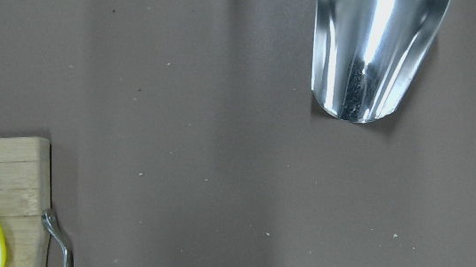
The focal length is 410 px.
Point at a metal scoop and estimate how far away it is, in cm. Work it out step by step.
Position in the image: (377, 35)
Edge pixels: (313, 37), (430, 45)
Apparent span = sqrt((430 - 313)^2 + (45 - 37)^2) = 117 px
Actual span: about 8.9 cm
Distance from the camera = focal length * actual span / apparent span = 410 * 8.9 / 117 = 31.2 cm
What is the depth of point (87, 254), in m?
0.348
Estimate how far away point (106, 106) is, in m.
0.353
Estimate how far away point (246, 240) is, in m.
0.342
